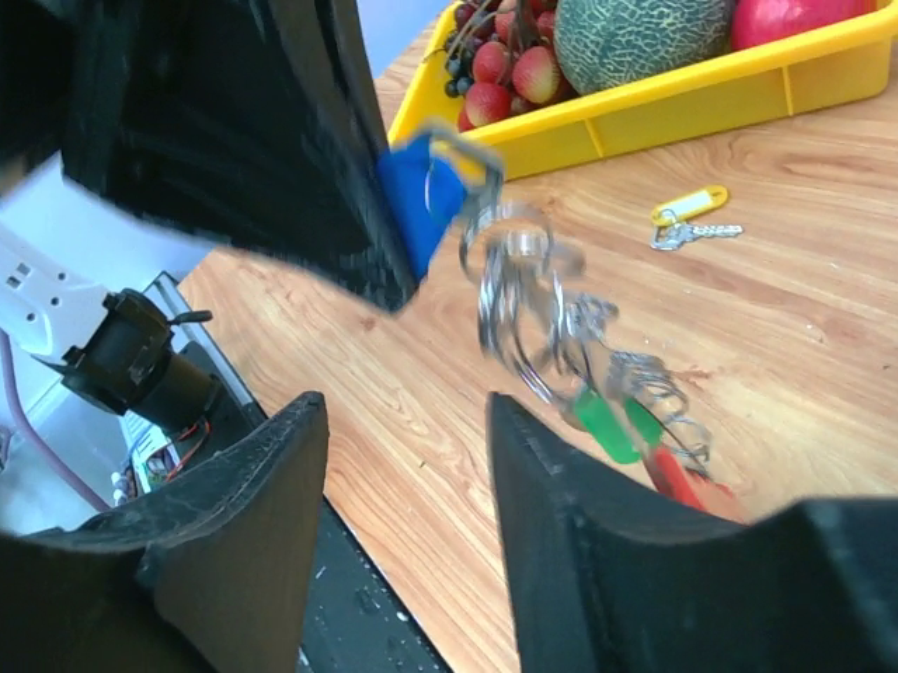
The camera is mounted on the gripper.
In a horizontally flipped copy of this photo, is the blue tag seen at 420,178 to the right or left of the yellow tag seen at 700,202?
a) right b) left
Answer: a)
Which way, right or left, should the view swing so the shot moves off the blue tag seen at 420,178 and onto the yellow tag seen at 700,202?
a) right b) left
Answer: a)
